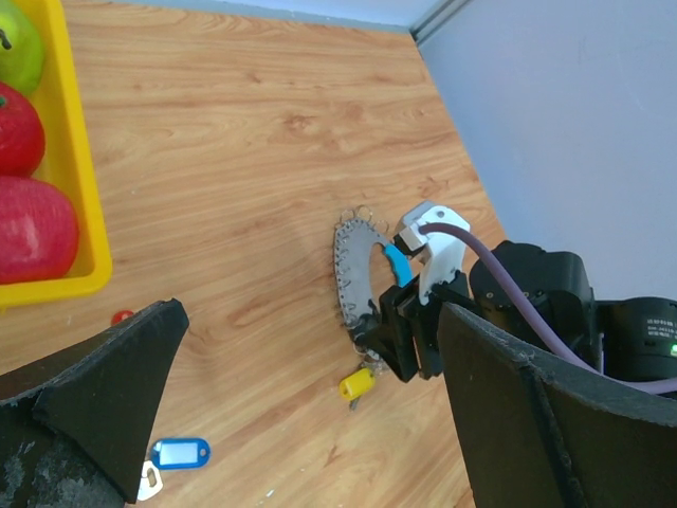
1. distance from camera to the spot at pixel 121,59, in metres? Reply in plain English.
In this image, the depth of the spot at pixel 121,59 is roughly 0.431 metres.
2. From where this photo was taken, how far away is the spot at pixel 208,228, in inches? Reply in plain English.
From where the picture was taken, the spot at pixel 208,228 is about 17.1 inches away.
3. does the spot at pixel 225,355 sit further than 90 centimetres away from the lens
nope
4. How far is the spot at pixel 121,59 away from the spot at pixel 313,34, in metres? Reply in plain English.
Measured point to point, the spot at pixel 121,59 and the spot at pixel 313,34 are 0.300 metres apart.
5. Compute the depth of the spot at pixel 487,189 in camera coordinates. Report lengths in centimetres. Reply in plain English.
The spot at pixel 487,189 is at a depth of 88.0 centimetres.
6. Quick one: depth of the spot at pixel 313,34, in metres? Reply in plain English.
The spot at pixel 313,34 sits 0.643 metres from the camera.
